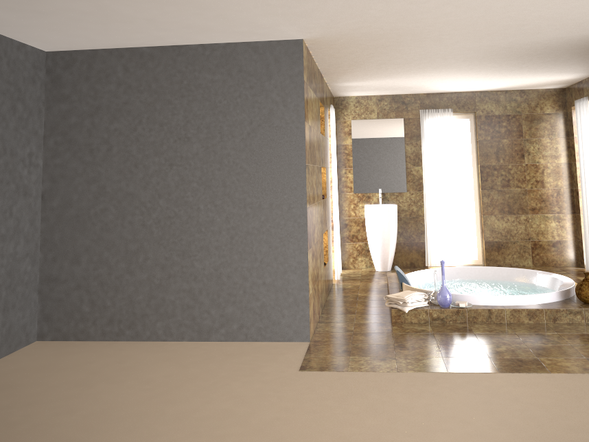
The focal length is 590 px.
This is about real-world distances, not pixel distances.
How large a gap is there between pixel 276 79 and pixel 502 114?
15.3ft

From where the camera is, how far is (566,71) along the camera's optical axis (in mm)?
6791

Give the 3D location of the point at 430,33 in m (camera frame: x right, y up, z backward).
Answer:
(1.15, 1.56, -4.79)

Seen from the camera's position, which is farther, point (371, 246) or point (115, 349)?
point (371, 246)

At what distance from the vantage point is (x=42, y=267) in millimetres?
5345

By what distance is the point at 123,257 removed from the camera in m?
5.24

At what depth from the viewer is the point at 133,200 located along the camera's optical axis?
5.20m

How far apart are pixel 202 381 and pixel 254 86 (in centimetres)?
232

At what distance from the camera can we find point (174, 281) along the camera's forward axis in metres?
5.19

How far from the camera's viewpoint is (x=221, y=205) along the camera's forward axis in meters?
5.10

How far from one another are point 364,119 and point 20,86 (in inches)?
198

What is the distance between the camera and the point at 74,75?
5189mm

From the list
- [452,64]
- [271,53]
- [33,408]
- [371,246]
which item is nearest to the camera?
[33,408]

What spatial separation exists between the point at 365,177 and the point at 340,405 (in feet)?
17.4

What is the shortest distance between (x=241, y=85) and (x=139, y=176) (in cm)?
118

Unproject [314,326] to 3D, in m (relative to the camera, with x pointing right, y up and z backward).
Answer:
(0.17, -0.88, -5.38)

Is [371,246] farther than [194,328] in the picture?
Yes

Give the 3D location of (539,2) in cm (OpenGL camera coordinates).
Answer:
(172, 151, -391)

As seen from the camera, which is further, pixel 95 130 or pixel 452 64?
pixel 452 64

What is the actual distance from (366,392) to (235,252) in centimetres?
171

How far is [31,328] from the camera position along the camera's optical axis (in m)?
5.30

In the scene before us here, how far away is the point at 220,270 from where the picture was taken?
16.9 ft

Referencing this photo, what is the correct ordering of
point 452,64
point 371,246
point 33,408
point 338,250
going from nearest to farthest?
1. point 33,408
2. point 452,64
3. point 338,250
4. point 371,246
